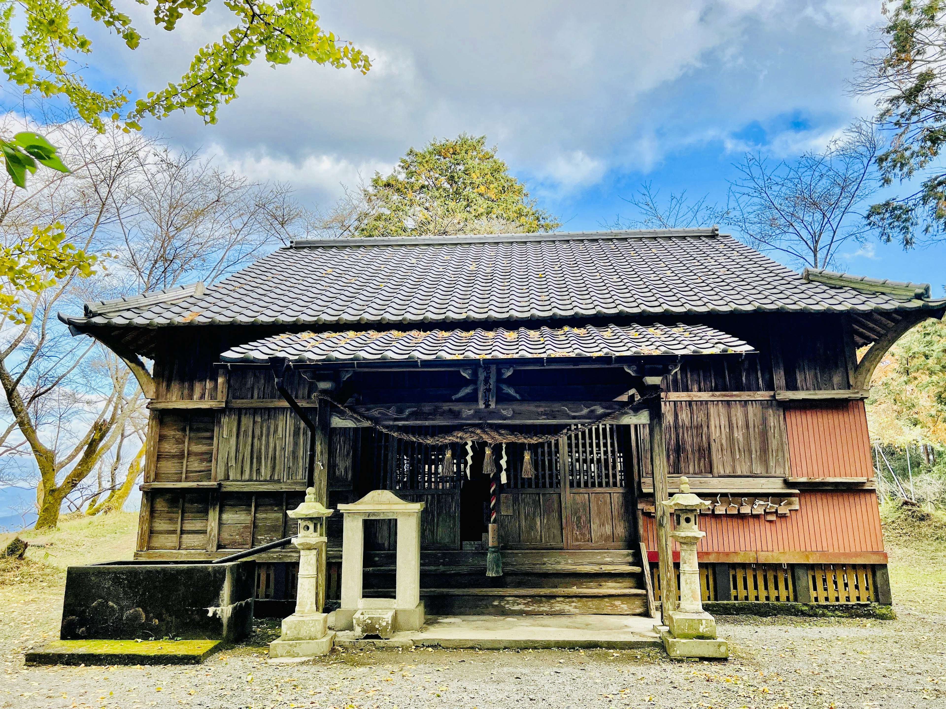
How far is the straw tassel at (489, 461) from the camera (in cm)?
702.3
